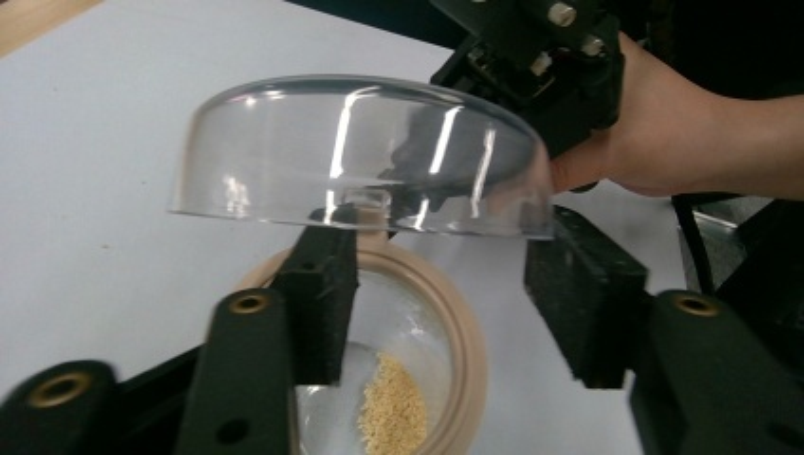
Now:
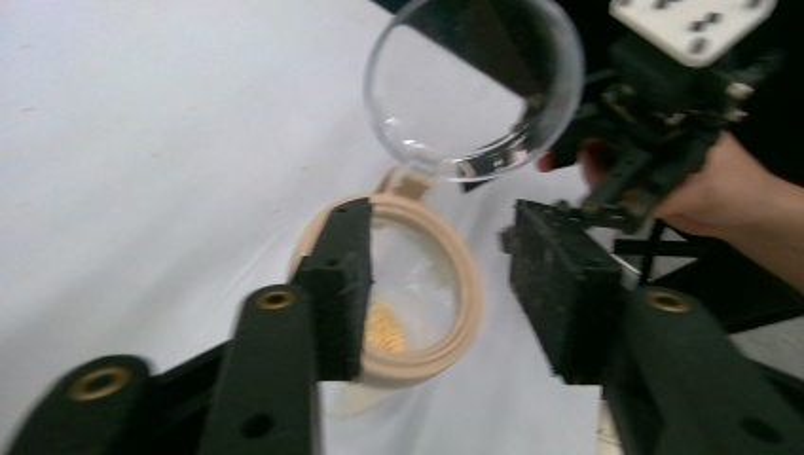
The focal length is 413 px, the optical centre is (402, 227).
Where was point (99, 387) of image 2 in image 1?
on the gripper
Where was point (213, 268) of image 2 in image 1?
hidden
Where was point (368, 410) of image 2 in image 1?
out of view
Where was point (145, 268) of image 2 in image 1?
hidden
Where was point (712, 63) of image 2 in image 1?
out of view
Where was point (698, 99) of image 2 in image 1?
moved
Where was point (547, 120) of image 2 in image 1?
moved
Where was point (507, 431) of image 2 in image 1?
out of view
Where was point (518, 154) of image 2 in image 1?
moved
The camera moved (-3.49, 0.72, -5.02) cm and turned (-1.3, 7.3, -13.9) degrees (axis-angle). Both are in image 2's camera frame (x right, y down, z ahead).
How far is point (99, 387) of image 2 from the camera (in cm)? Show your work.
Match in image 1: it moves with the camera, so can't triangulate
Depth by eye ≈ 5.7 cm
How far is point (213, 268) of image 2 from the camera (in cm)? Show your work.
Match in image 1: hidden, so can't triangulate
Depth by eye ≈ 22.9 cm
